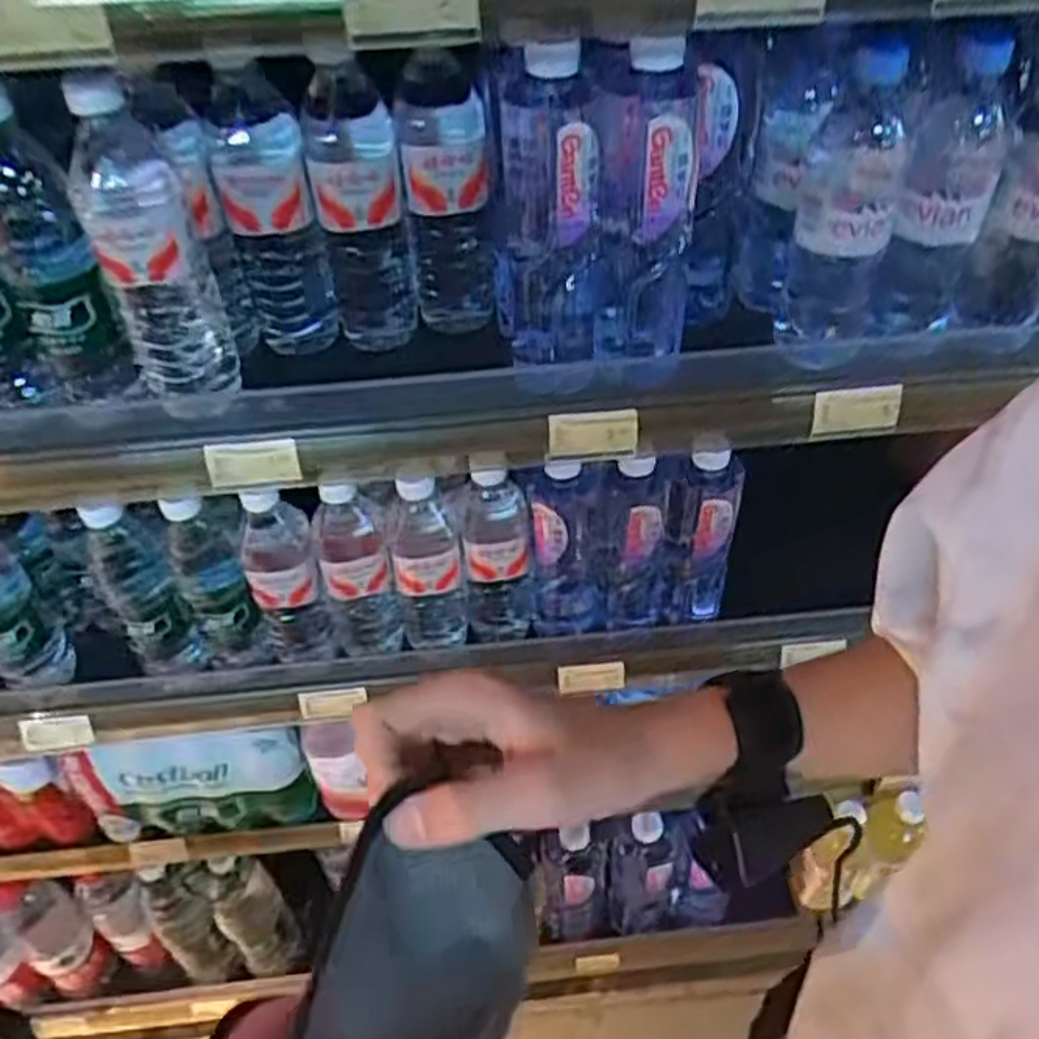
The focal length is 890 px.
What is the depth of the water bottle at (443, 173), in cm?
65.4
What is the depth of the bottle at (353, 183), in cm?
64.8
